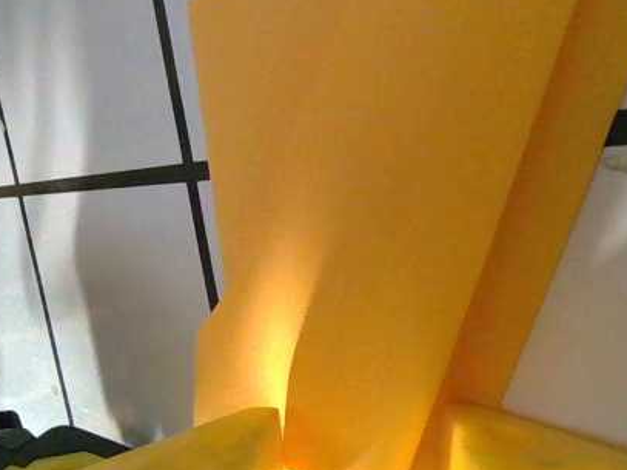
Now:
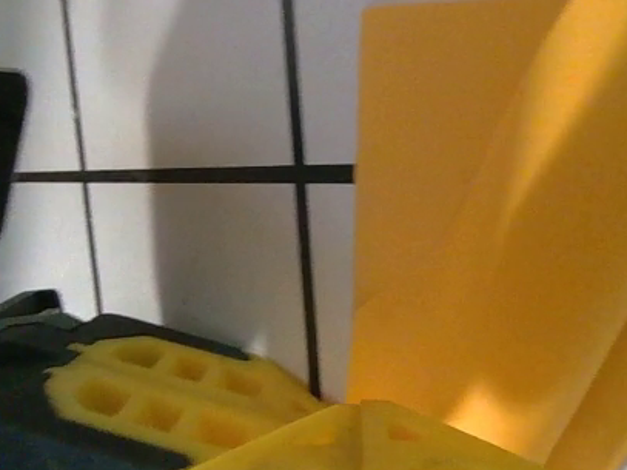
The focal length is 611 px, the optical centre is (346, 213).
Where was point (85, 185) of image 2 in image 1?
[21, 199]
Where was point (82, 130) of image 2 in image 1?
[11, 144]
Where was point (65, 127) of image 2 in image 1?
out of view
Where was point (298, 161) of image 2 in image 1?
[186, 158]
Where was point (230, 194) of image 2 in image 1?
[135, 198]
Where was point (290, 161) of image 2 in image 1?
[179, 158]
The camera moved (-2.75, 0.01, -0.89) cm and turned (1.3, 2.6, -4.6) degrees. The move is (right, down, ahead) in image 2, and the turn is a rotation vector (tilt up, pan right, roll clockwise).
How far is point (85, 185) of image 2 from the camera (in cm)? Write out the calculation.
Same point in image 1: (21, 199)
Lens distortion: small
Without the rotation = (21, 199) rotated by (-1.3, -2.6, 4.6) degrees = (-13, 185)
Shift in x = -13 - 85 = -98 px
Pixels from centre = -13 - 346 = -359 px
Depth = (focal length × move right - pixels from centre × move ahead) / shift = (611 × (-2.75) - (-359) × (-0.89)) / (-98) = (-1680.25 - 319.51) / (-98) = -1999.76 / (-98) = 20.4 cm
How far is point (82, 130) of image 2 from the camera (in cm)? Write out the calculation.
Same point in image 1: (11, 144)
Lens distortion: small
Without the rotation = (11, 144) rotated by (-1.3, -2.6, 4.6) degrees = (-19, 128)
Shift in x = -19 - 82 = -101 px
Pixels from centre = -19 - 346 = -365 px
Depth = (focal length × move right - pixels from centre × move ahead) / shift = (611 × (-2.75) - (-365) × (-0.89)) / (-101) = (-1680.25 - 324.85) / (-101) = -2005.1 / (-101) = 19.9 cm
